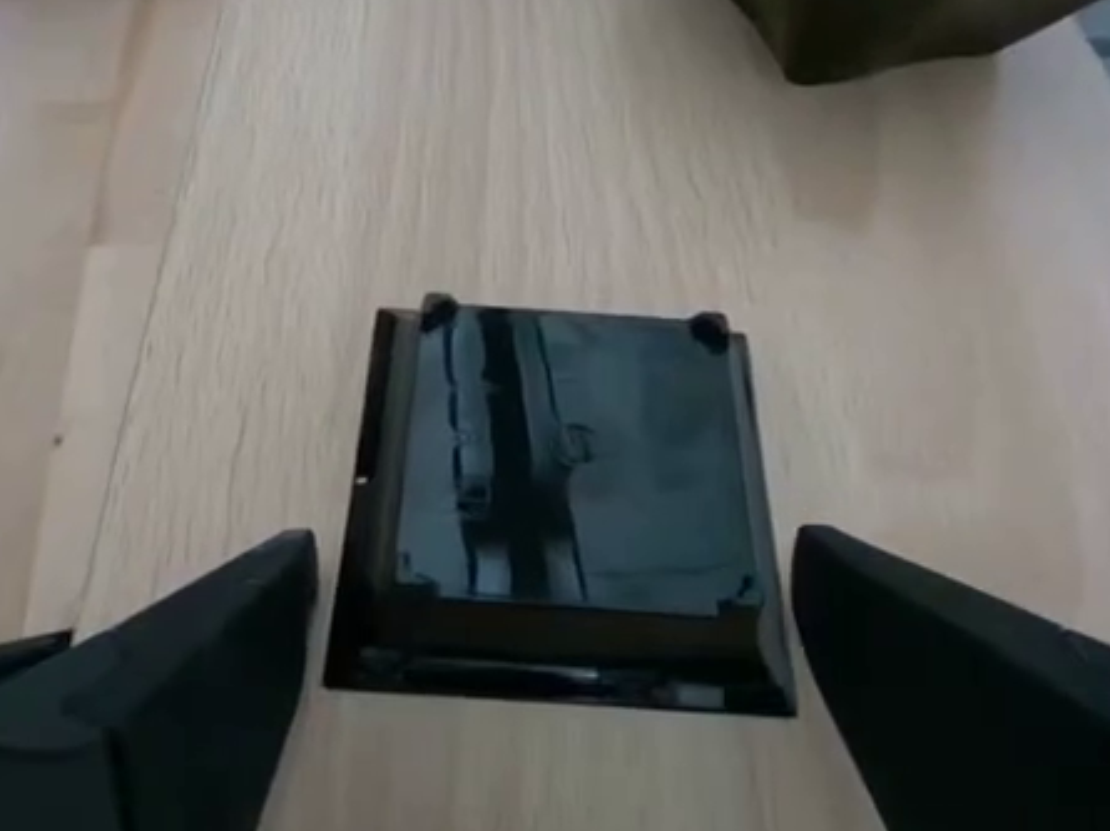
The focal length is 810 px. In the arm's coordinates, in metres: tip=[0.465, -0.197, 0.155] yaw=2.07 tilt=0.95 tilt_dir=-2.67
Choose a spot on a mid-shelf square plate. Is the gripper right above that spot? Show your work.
Mid-shelf square plate: at (568, 508)
Where the gripper would land: (546, 560)
Offset right in the picture: about 0.001 m
Offset up in the picture: about 0.003 m
Picture right, in the arm's axes = (cos(yaw), sin(yaw)) = (cos(2.07), sin(2.07)) = (-0.479, 0.878)
Picture up, in the arm's axes = (-sin(yaw), cos(yaw)) = (-0.878, -0.479)
Move = offset right * picture right + offset up * picture up = 0.001 * (-0.479, 0.878) + 0.003 * (-0.878, -0.479) = (-0.003, -0.001) m
Target = tip + move = (0.465, -0.197) + (-0.003, -0.001) = (0.462, -0.198) m
Distance to move = sqrt((-0.003)^2 + (-0.001)^2) = 0.003 m
Lined up (within 0.02 m)? 0.003 < 0.02, so yes
